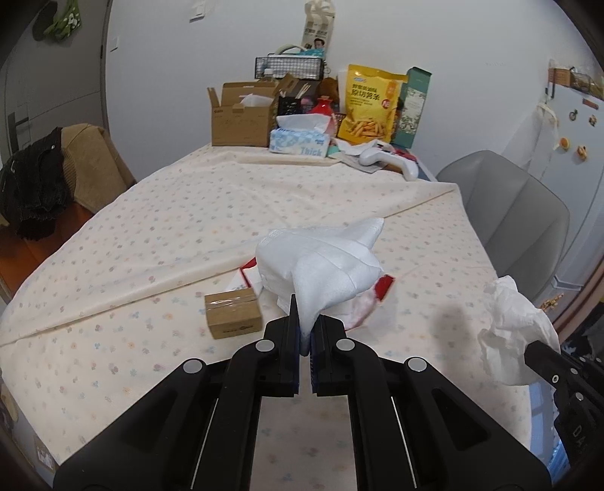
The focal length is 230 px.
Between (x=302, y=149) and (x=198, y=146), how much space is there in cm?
81.7

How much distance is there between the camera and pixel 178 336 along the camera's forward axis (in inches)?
6.89

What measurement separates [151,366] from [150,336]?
0.100ft

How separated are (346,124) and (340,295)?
2.563 feet

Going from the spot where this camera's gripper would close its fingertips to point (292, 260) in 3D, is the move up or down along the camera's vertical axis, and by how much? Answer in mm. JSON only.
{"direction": "up", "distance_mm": 25}

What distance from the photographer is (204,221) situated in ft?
1.006

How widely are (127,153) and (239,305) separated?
1619 millimetres

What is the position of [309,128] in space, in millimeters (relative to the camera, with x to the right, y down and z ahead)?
(19, -279, 523)

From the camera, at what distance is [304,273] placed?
0.108 metres

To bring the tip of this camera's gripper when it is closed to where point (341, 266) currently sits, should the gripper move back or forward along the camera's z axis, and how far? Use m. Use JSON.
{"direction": "back", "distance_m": 0.021}

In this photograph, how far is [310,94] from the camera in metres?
0.770

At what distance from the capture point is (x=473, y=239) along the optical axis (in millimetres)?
361

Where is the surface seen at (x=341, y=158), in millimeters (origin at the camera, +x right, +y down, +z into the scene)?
(96, -207, 542)

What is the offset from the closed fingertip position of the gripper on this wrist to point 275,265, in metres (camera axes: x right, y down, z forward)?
(-0.015, -0.021, 0.001)

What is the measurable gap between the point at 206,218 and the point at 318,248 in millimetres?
240

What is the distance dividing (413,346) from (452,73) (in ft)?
3.569

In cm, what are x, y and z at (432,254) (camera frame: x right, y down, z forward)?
(19.5, 1.8, 30.7)

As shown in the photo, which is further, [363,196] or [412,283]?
[363,196]

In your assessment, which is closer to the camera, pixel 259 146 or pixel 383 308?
pixel 383 308

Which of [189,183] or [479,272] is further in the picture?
[189,183]

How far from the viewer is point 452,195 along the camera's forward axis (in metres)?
0.505

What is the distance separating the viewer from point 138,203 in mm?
327

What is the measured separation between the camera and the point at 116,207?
30.3 cm

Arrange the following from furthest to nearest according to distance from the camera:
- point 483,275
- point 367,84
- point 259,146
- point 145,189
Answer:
point 367,84
point 259,146
point 145,189
point 483,275

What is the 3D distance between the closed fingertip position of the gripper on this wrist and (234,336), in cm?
9.4

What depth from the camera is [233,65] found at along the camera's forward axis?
795 millimetres

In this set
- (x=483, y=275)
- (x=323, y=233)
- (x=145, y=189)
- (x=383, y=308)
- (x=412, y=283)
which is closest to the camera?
(x=323, y=233)
